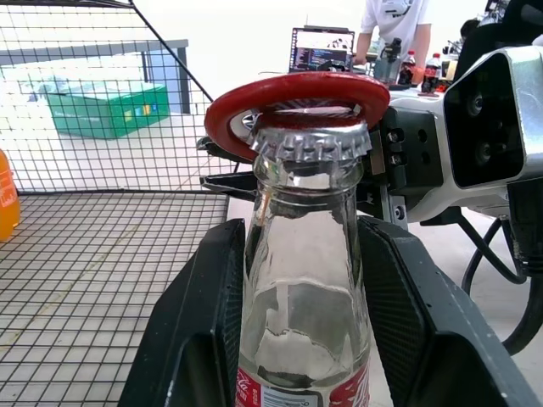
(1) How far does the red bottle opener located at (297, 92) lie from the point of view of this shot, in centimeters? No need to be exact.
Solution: 6 cm
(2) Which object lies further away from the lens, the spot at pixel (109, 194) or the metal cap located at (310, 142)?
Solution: the spot at pixel (109, 194)
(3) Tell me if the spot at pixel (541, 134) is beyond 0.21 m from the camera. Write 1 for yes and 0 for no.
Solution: 0
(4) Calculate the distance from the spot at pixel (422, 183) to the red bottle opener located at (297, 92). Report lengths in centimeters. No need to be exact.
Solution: 10 cm
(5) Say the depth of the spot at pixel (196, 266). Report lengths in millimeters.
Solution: 80 mm
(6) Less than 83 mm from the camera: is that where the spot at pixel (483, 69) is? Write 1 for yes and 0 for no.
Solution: 0
